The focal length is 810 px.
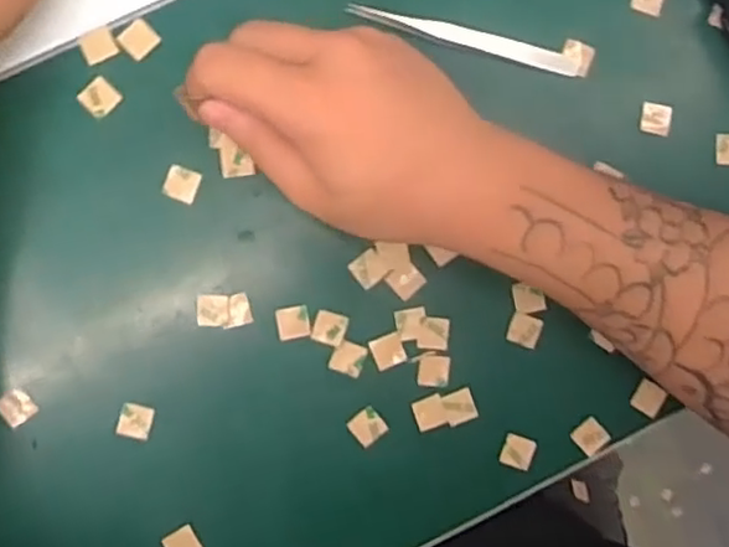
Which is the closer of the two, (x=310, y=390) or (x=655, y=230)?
(x=655, y=230)

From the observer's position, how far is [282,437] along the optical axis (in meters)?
0.41

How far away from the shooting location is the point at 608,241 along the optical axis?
1.120ft

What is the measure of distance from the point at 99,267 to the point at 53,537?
5.26 inches

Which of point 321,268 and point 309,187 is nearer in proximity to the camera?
point 309,187

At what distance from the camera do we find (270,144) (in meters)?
0.33

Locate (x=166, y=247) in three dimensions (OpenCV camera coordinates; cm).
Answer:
(-9.6, -1.3, 39.8)

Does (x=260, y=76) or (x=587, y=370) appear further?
(x=587, y=370)

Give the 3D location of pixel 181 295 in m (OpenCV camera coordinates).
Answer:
(-0.090, 0.011, 0.400)

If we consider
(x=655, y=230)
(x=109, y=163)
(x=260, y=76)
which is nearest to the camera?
(x=260, y=76)

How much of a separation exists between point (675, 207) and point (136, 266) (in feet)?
0.83

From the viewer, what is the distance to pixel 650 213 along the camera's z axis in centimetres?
35.0

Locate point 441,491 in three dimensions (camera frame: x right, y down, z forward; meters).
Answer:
(0.040, 0.111, 0.411)

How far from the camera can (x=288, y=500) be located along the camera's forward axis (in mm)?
405

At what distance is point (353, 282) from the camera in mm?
404

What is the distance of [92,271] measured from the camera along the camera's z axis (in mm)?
396

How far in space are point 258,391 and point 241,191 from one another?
0.10 meters

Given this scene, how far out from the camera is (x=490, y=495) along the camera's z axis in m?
0.41

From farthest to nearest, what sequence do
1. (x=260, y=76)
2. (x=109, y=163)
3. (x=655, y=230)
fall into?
(x=109, y=163), (x=655, y=230), (x=260, y=76)

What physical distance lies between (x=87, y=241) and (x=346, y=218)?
140 mm

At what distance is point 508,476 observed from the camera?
0.41m

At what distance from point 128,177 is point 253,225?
2.51 inches

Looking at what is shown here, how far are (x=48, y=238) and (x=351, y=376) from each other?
160 millimetres
